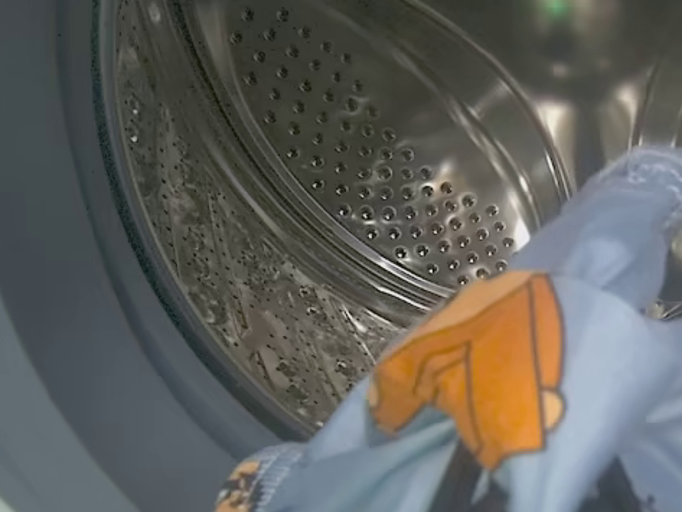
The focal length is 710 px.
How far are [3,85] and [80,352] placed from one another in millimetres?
65

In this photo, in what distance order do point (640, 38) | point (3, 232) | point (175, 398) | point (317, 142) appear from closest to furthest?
point (3, 232), point (175, 398), point (640, 38), point (317, 142)

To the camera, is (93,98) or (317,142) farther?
(317,142)

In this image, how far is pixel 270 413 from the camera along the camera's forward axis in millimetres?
271

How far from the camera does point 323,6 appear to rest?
1.604 ft

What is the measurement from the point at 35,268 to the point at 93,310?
2.6cm

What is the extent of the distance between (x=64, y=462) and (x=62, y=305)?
0.037m

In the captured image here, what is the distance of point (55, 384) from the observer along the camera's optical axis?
0.180 m

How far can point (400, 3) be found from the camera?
0.468m

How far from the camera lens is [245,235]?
0.515 metres

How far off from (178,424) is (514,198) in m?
0.346

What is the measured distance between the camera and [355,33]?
1.613 ft

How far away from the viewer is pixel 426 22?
1.534 feet

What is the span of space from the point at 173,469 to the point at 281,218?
355 mm

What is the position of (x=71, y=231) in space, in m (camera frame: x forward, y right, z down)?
(0.194, -0.062, -0.005)

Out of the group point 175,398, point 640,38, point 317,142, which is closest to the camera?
point 175,398

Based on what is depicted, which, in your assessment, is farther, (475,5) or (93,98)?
(475,5)

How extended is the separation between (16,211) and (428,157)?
0.379 m

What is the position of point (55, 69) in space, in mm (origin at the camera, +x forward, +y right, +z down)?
(174, -58, -38)

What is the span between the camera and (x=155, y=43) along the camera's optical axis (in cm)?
48.6

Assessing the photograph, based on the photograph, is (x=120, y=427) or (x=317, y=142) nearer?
(x=120, y=427)

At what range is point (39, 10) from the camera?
0.519 ft

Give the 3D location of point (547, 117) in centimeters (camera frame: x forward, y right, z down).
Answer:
(46.9, 13.6, -9.4)
